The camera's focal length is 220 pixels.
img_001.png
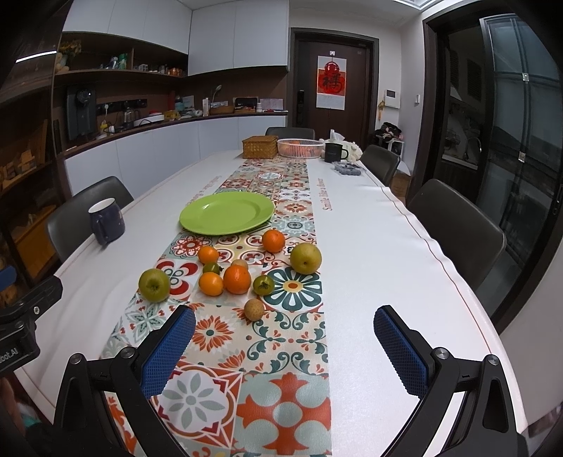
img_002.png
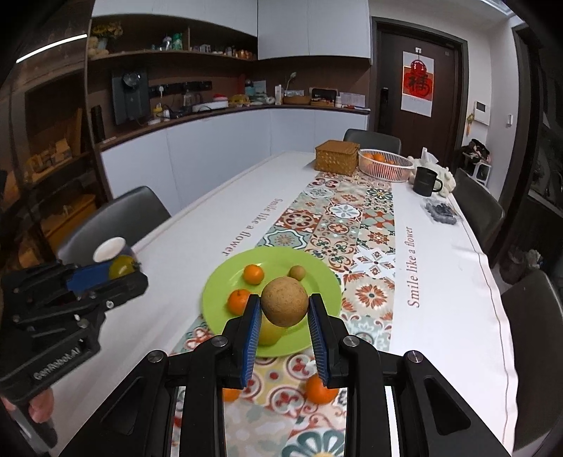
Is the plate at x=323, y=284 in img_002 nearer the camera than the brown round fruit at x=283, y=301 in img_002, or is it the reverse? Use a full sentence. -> Measured from the camera, the closer of the plate at x=323, y=284 in img_002 and the brown round fruit at x=283, y=301 in img_002 is the brown round fruit.
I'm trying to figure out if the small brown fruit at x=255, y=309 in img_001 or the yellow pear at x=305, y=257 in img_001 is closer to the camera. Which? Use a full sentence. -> Looking at the small brown fruit at x=255, y=309 in img_001 and the yellow pear at x=305, y=257 in img_001, the camera sits closer to the small brown fruit.
